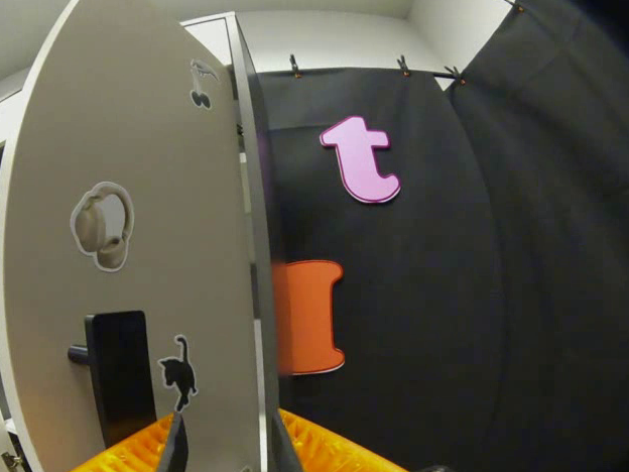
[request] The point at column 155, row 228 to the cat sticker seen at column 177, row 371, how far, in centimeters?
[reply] 9.8
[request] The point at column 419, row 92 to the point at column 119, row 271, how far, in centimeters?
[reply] 83.7
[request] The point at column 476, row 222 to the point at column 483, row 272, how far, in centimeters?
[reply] 12.0
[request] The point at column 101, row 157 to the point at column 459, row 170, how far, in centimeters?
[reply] 71.3
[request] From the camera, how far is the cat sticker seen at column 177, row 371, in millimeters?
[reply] 158
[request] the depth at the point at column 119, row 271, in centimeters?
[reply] 13.6
